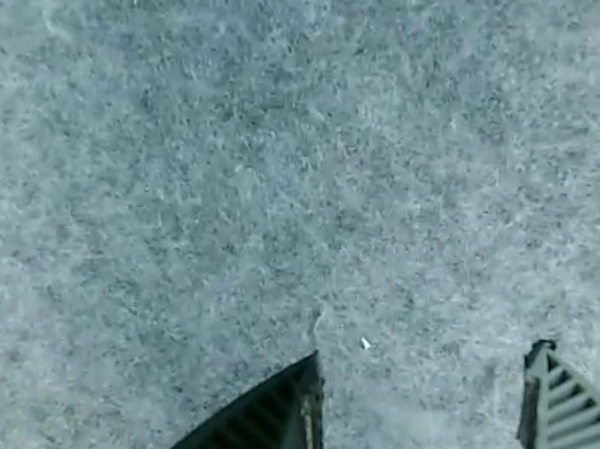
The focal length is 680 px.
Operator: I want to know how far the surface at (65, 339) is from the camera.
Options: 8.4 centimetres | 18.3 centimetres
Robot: 18.3 centimetres
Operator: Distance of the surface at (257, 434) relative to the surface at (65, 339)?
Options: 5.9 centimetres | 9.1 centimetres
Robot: 9.1 centimetres
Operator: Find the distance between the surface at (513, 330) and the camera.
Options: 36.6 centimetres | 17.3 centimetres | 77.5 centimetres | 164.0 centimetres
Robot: 17.3 centimetres
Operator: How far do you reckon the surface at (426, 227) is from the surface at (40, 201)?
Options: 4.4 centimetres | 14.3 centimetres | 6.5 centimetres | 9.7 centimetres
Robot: 9.7 centimetres
